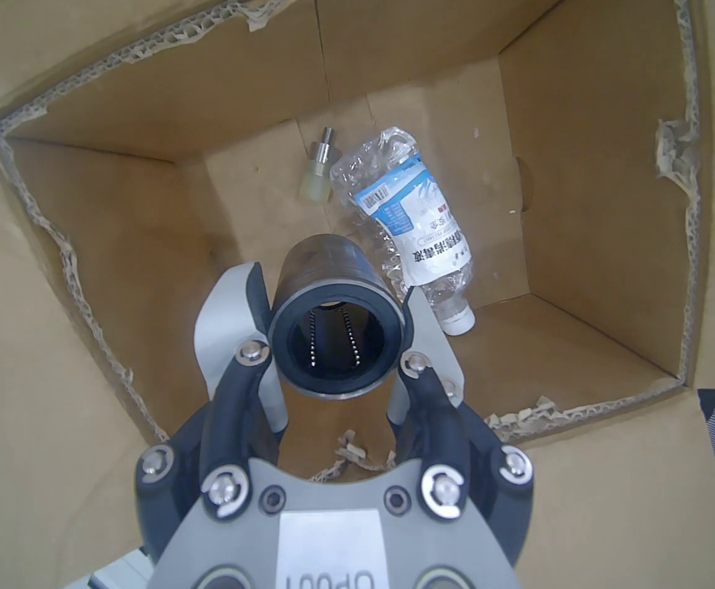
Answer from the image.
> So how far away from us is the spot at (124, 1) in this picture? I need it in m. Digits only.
0.086
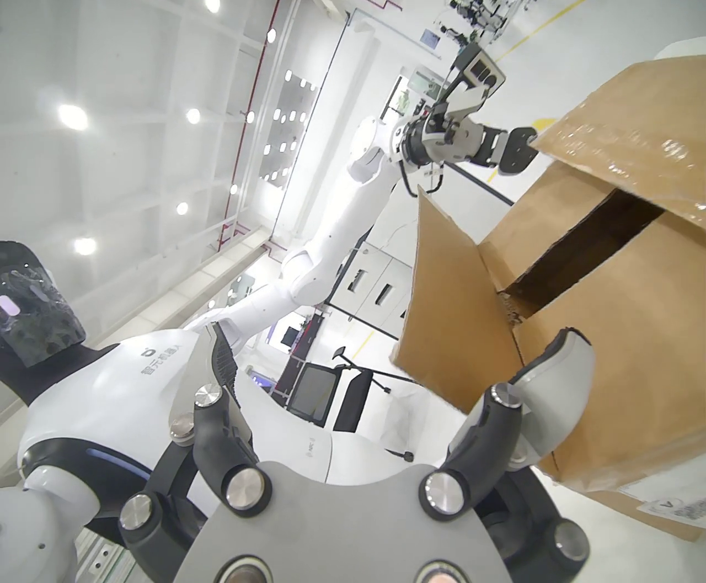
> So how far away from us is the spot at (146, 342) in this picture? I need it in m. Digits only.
0.424
